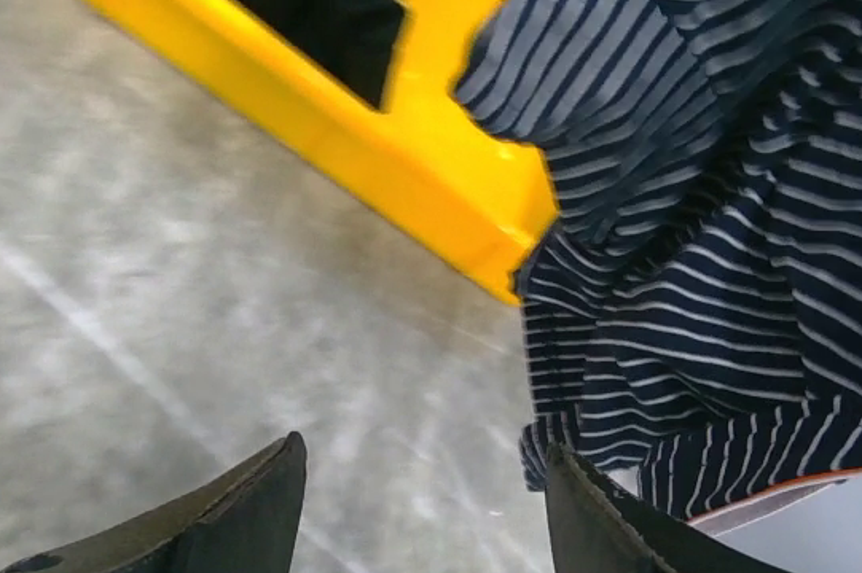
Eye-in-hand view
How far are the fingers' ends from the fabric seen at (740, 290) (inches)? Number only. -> 3.1
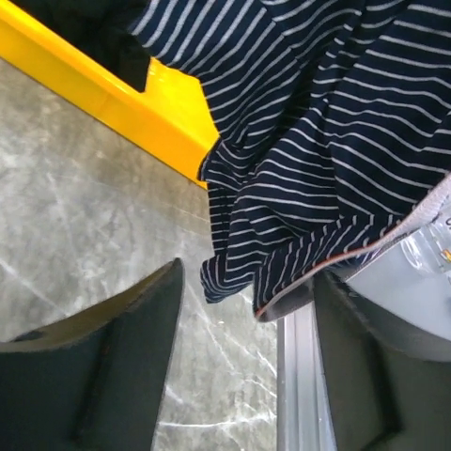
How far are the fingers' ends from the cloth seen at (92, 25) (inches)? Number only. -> 13.8
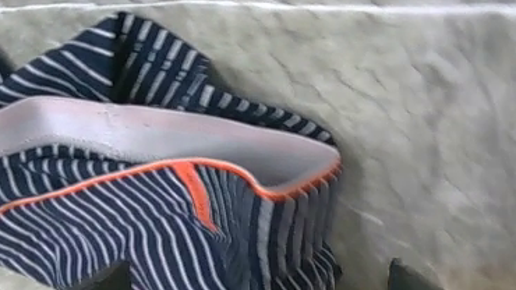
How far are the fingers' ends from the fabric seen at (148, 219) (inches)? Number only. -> 3.4
